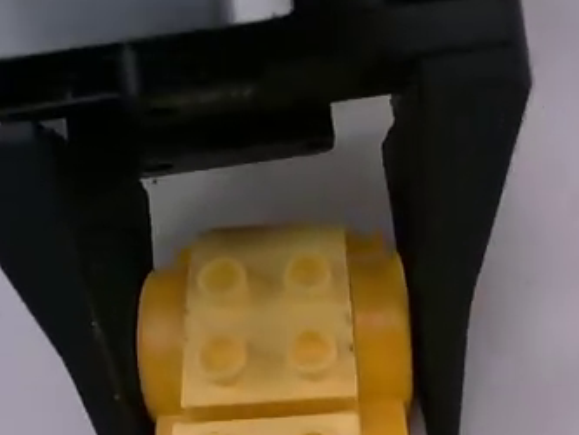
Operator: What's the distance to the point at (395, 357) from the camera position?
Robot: 123 mm
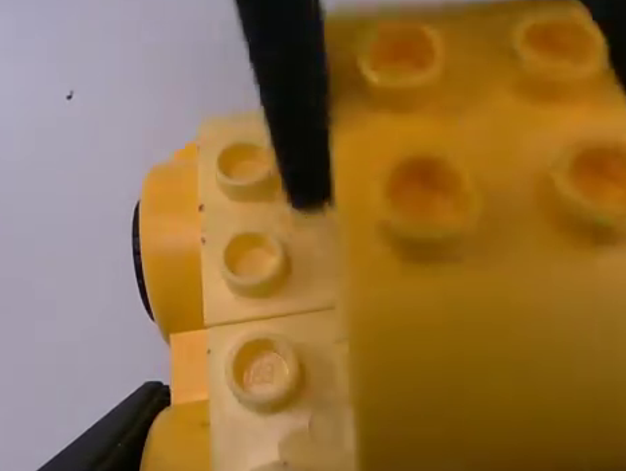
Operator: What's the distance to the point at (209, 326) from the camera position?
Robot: 78 mm
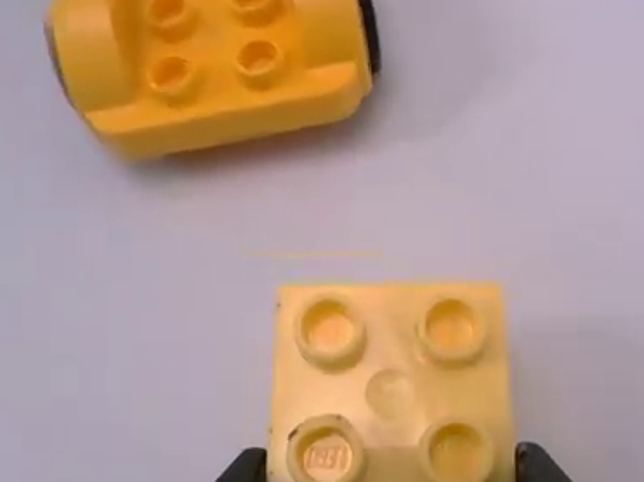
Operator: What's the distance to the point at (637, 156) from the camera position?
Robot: 132 mm
